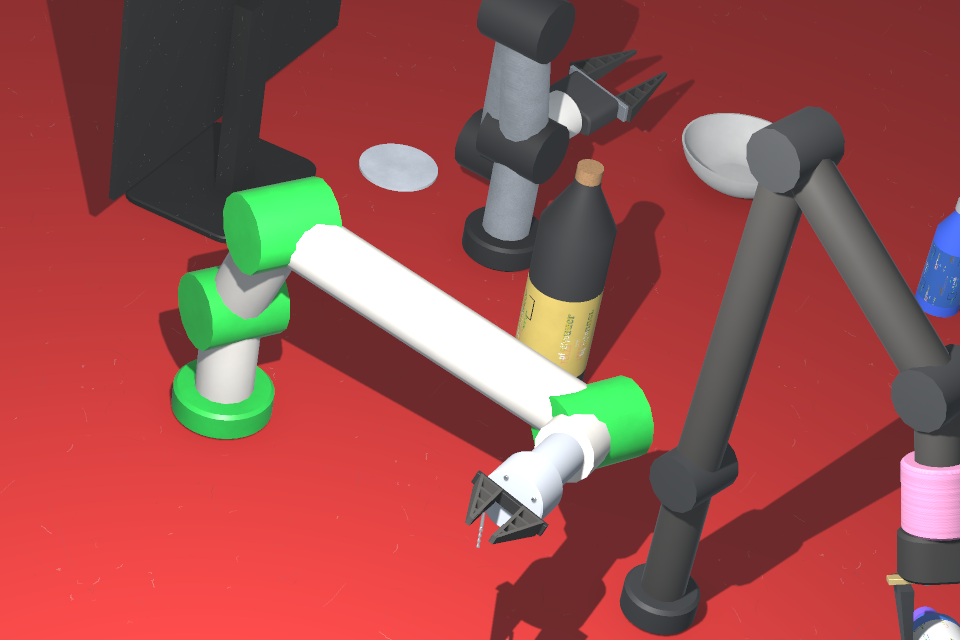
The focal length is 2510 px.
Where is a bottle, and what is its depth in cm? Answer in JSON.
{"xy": [569, 272], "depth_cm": 281.5}
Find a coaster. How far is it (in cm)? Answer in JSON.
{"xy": [398, 167], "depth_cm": 327.3}
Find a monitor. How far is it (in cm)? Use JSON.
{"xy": [197, 86], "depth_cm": 300.2}
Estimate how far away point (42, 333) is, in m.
2.90
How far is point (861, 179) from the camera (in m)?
3.43
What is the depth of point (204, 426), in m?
2.79
